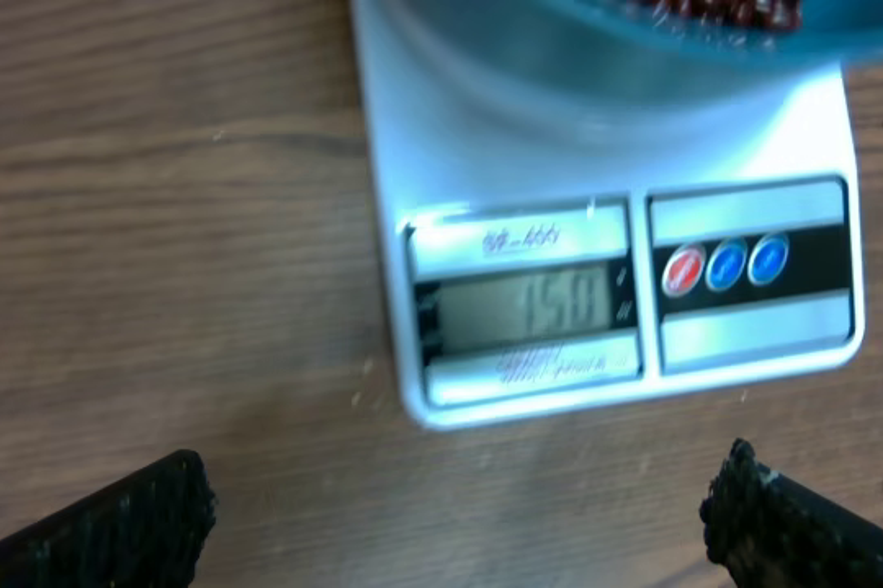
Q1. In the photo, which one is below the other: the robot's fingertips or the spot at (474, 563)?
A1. the spot at (474, 563)

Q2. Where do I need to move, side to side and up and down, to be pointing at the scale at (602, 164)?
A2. 41 mm right, 37 mm up

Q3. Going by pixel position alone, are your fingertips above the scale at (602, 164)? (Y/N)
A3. N

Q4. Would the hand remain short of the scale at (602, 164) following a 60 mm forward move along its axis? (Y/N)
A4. Y

